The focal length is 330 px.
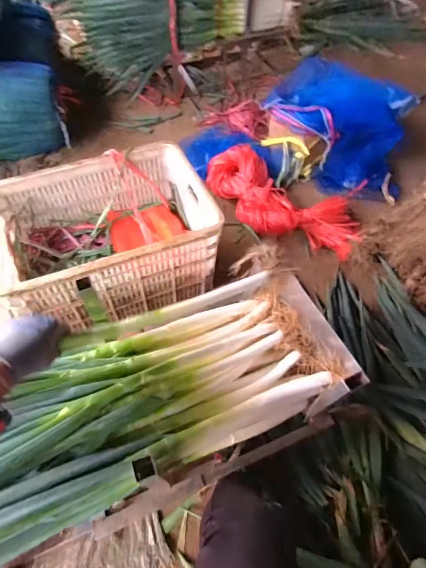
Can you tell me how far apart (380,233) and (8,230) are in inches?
40.16

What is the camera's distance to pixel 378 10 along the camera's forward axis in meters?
2.026

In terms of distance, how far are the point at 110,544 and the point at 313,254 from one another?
3.112ft

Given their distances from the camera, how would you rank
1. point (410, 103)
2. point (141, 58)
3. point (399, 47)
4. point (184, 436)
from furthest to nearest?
point (399, 47), point (141, 58), point (410, 103), point (184, 436)

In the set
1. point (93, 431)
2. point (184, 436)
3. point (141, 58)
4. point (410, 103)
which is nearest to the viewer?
point (93, 431)

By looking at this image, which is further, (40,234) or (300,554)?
(40,234)

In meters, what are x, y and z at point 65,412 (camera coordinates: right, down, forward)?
(-0.214, 0.187, 0.447)

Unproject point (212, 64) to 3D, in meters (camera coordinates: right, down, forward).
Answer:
(-0.012, -1.060, 1.733)

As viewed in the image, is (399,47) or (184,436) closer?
(184,436)

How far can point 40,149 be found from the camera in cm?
124.0

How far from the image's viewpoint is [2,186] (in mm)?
794

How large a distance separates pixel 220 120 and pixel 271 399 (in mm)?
1262

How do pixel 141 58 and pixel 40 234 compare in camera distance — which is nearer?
pixel 40 234

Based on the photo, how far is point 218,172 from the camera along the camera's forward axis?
1.228 m

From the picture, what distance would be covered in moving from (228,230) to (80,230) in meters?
0.490

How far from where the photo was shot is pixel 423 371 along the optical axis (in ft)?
2.643

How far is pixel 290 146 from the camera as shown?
125.0 centimetres

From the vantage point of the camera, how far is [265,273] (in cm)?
59.3

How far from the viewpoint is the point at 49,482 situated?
391mm

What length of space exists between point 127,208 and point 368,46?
5.252 ft

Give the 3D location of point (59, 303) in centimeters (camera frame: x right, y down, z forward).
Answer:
(-34.0, 4.5, 70.2)

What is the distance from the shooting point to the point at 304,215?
111.4 cm

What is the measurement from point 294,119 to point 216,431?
1000 millimetres
